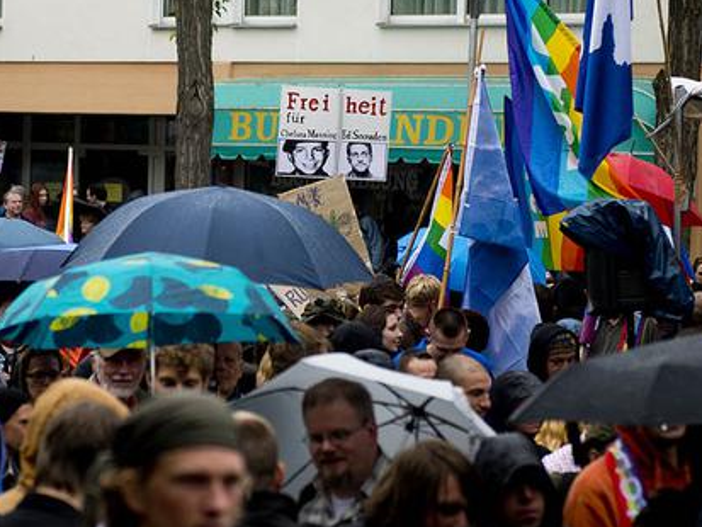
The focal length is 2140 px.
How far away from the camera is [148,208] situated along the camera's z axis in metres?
10.3

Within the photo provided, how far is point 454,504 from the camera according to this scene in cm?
581

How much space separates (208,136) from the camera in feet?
68.4

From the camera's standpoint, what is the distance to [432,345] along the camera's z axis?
10.5 meters

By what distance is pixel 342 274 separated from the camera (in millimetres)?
10139

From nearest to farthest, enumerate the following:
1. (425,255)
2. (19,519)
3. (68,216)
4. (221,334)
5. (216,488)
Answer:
1. (216,488)
2. (19,519)
3. (221,334)
4. (425,255)
5. (68,216)

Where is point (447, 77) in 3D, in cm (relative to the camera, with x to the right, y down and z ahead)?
(123, -237, 2734)

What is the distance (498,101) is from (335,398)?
64.6 feet

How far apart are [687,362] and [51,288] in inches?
124

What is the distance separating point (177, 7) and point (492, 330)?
30.2 ft

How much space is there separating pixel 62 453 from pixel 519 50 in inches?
310

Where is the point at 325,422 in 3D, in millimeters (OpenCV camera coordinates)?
(-75, 462, 6262)

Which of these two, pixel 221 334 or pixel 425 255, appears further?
pixel 425 255

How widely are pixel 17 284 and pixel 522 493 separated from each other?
7.43 meters

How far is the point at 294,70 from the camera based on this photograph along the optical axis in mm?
28537

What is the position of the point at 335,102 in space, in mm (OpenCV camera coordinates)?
(-131, -1386, 18507)

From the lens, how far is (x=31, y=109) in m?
30.2

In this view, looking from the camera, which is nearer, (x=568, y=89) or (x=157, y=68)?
(x=568, y=89)

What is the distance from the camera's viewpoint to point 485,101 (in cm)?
1376

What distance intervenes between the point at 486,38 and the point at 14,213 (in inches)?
357

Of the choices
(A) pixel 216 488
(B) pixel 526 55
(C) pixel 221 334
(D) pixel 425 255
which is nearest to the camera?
(A) pixel 216 488

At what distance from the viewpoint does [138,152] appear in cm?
3045

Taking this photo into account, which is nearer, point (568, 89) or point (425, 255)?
point (568, 89)
